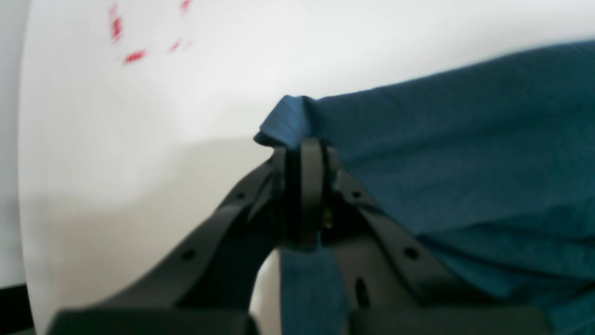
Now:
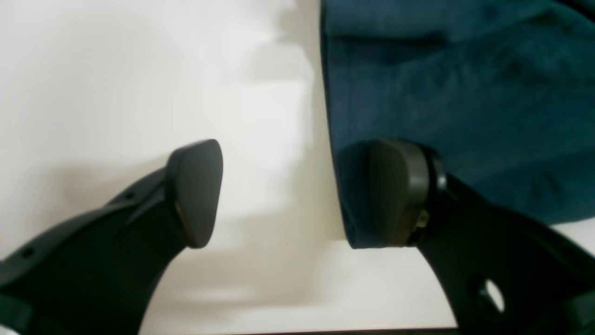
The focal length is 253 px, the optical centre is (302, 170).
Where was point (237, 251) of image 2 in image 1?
out of view
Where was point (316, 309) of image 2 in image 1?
out of view
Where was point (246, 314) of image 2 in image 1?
out of view
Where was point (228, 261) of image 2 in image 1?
out of view
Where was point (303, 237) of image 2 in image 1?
out of view
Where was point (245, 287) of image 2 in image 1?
out of view
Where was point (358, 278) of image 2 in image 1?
out of view
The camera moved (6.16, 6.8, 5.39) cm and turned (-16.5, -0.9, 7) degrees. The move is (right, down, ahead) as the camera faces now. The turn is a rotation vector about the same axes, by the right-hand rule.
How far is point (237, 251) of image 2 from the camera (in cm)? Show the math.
Same point in image 1: out of view, so can't triangulate
Depth ≈ 16.3 cm
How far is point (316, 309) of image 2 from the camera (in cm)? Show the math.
Same point in image 1: out of view, so can't triangulate
Depth ≈ 15.6 cm
